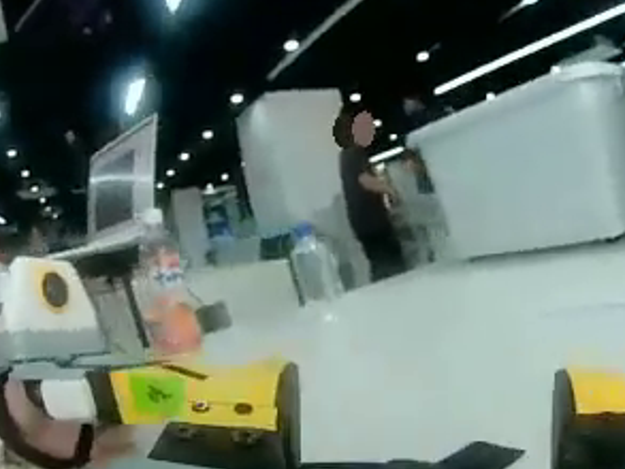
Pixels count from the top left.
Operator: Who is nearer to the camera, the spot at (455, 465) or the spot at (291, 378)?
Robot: The spot at (291, 378).
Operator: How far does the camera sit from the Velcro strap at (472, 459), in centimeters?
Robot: 19.8 centimeters.
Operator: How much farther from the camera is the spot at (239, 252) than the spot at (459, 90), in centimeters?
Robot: 72.3 centimeters.
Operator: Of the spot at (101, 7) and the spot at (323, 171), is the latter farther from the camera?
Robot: Yes.
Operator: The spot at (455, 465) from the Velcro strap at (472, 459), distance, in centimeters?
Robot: 0.9 centimeters.
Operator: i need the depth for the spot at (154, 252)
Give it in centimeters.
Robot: 63.8 centimeters.
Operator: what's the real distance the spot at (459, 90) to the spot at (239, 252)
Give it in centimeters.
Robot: 322.5 centimeters.
